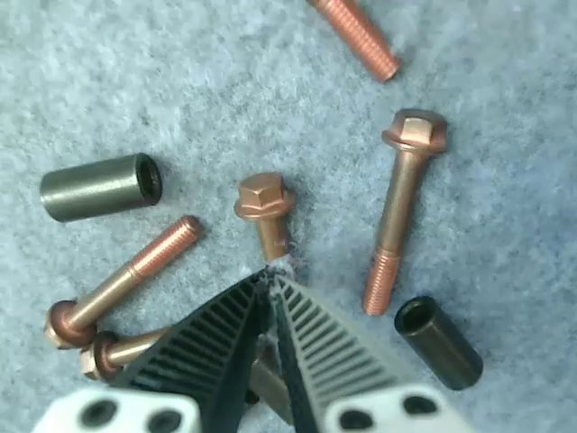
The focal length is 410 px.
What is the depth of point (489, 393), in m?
0.170
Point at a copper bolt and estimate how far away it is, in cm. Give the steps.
Position in the image: (70, 319)
Endpoints: (49, 339), (197, 238)
Span in pixels = sqrt((197 - 49)^2 + (339 - 238)^2) = 179 px
True span ≈ 7.0 cm
Depth = focal length * true span / span in pixels = 410 * 7.0 / 179 = 16.0 cm
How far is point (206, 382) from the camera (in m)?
0.079
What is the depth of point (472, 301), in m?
0.154
